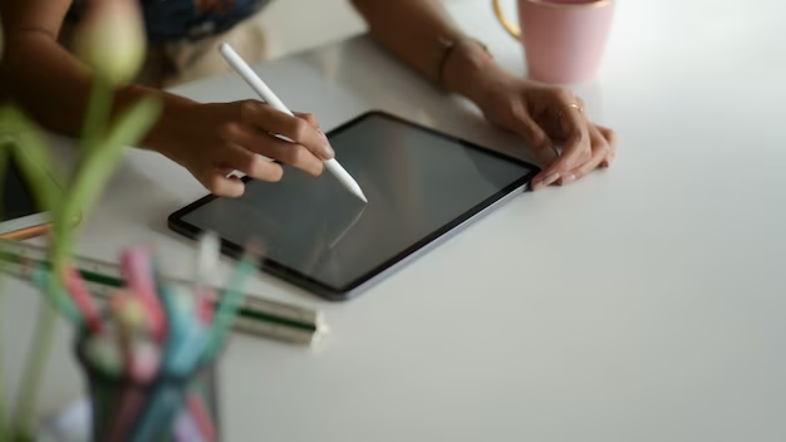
For my depth test, please say which of the tablet near x=352, y=227 and the green plant leaf near x=101, y=171 is the farther object. tablet
Quick one: point x=121, y=230 nearer the lens than point x=553, y=25? (Y/N) Y.
Now determine: the gold bracelet near x=447, y=53 or point x=279, y=307, which is farther from the camera? gold bracelet near x=447, y=53
In the actual world, the gold bracelet near x=447, y=53 is how far from the tablet near x=352, y=227, in millimeters? Digits only. 323
what depth is point x=148, y=0 at
Give it in millimeters. Digits only. 1594
